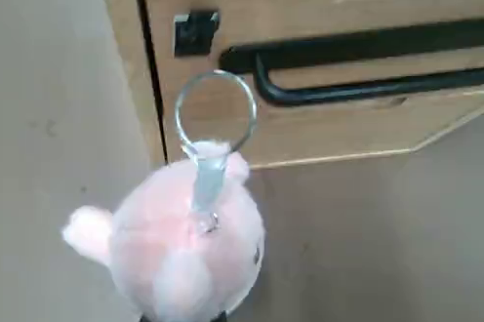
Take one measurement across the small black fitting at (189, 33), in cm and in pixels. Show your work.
Actual span ~ 2.1 cm
Edge pixels: (174, 33), (214, 33)
Span in the image = 214 - 174 = 40 px
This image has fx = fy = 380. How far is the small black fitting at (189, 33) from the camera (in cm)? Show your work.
Distance from the camera = focal length * actual span / span in the image = 380 * 2.1 / 40 = 19.9 cm
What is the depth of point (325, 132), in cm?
38.4
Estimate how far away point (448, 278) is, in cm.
46.4
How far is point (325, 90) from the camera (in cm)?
22.2
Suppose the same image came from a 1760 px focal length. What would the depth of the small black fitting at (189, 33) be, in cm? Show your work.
Distance from the camera = focal length * actual span / span in the image = 1760 * 2.1 / 40 = 92.4 cm
